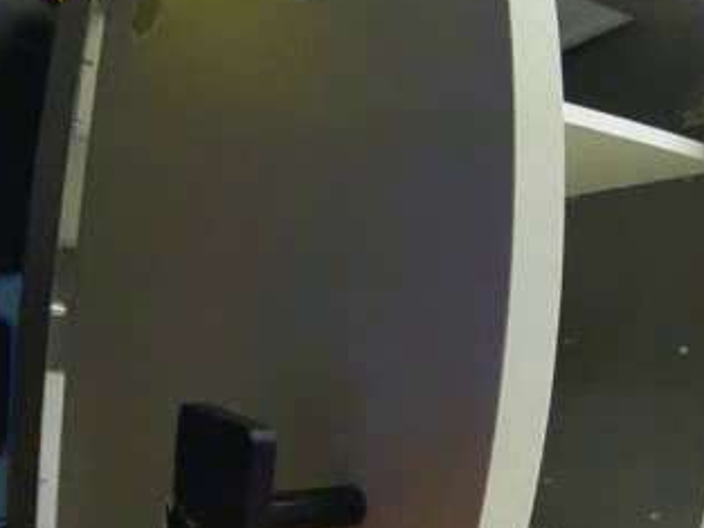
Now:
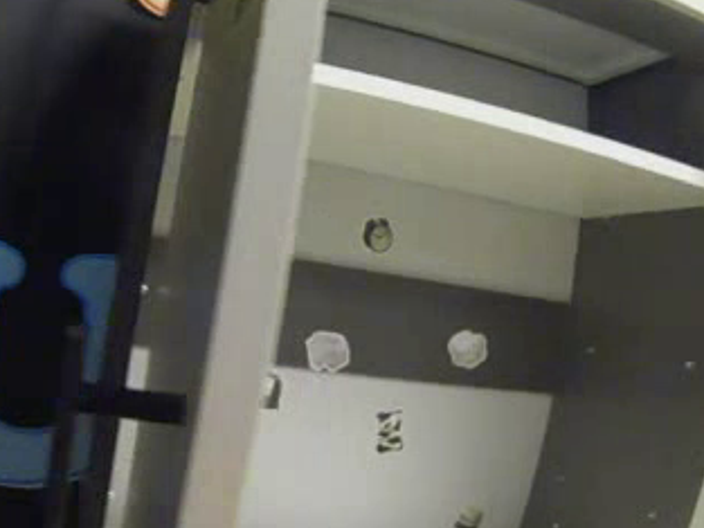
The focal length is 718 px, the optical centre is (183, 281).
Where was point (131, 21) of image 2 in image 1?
[41, 16]
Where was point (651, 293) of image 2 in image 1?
[634, 274]
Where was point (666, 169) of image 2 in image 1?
[650, 138]
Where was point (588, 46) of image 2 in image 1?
hidden
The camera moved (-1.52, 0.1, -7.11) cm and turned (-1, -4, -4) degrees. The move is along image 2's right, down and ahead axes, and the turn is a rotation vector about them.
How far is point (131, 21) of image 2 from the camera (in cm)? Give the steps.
In image 1: (41, 16)
Lens distortion: too large to triangulate
Depth by eye ≈ 78.3 cm
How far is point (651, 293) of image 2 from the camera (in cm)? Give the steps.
In image 1: (634, 274)
Lens distortion: too large to triangulate
Depth by eye ≈ 60.9 cm
